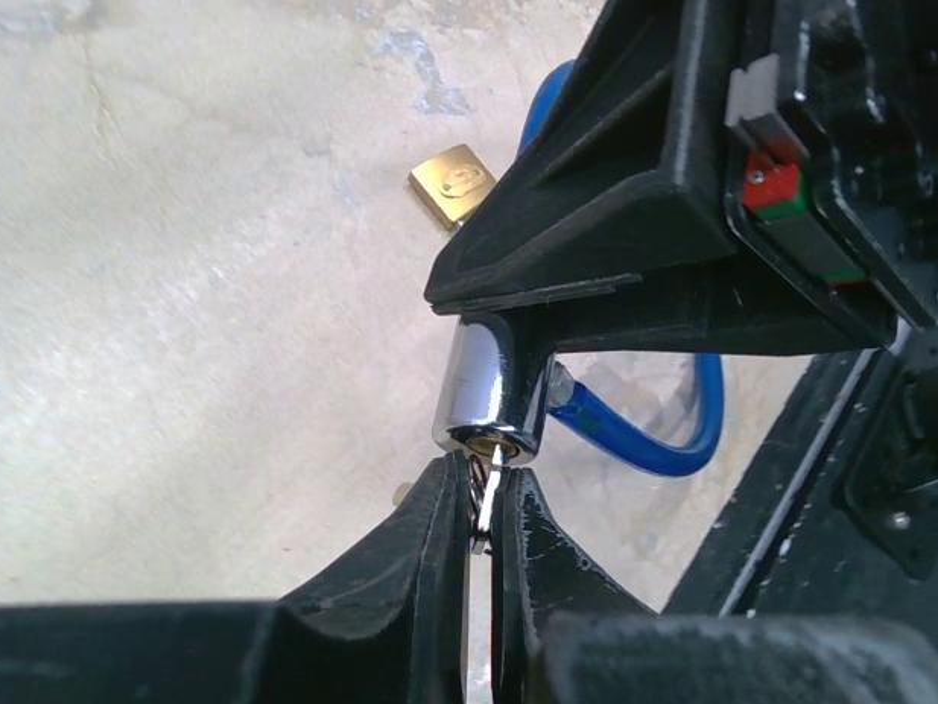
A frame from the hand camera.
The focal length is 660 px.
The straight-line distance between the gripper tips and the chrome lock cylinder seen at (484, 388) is 2.2 cm.
